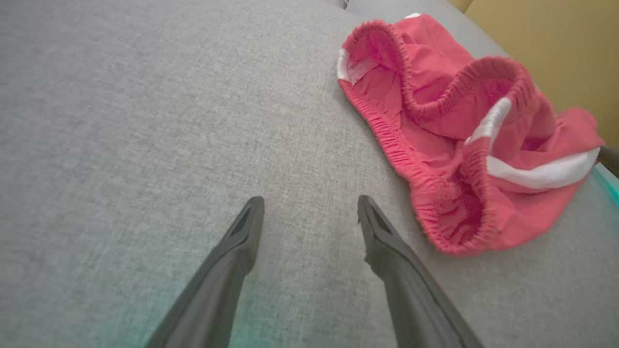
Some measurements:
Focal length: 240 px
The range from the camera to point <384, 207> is 5.0 inches.
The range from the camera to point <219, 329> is 2.4 inches.
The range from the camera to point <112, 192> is 3.6 inches.
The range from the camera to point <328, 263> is 4.1 inches.
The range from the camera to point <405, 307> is 2.5 inches.
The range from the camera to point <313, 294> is 3.8 inches.
